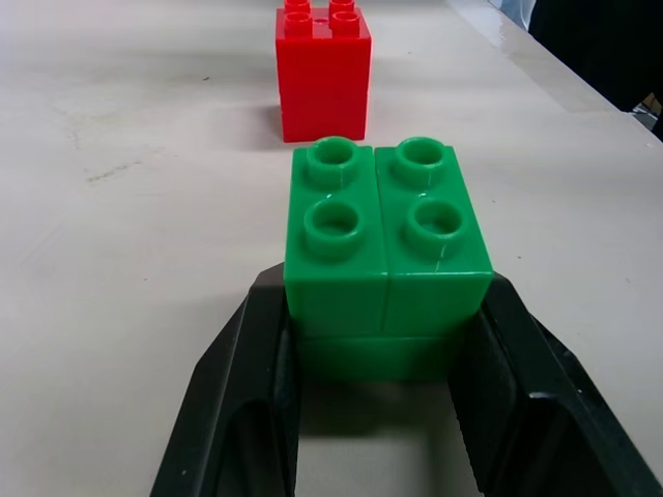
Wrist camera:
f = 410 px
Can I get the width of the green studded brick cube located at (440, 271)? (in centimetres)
About 1.6 centimetres.
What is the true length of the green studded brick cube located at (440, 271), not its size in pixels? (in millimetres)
About 38 millimetres.
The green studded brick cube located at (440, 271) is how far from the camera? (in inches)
About 2.5 inches.
